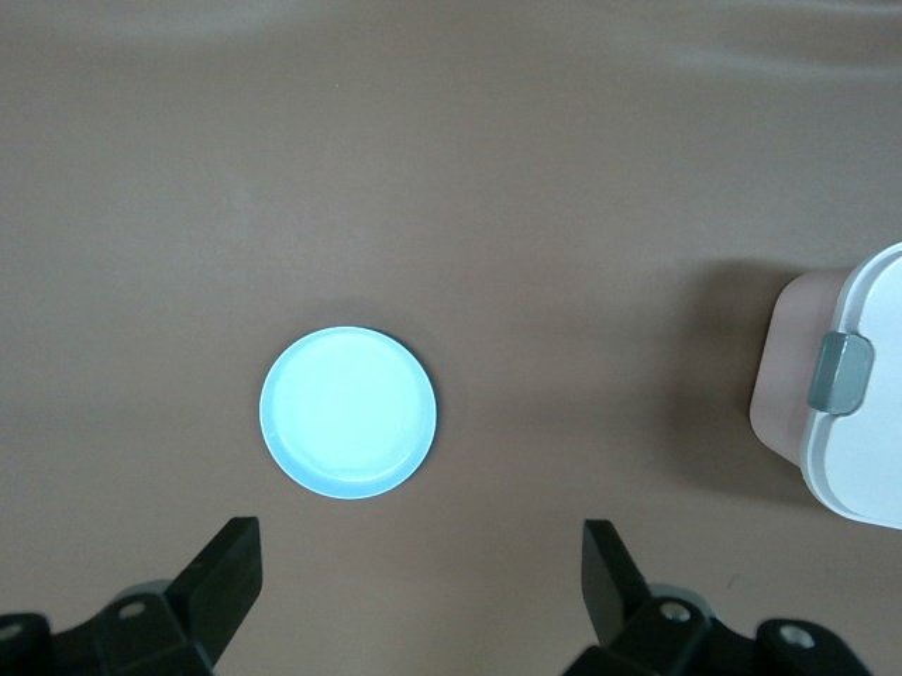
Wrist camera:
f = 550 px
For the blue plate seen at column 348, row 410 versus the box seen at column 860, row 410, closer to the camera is the box.
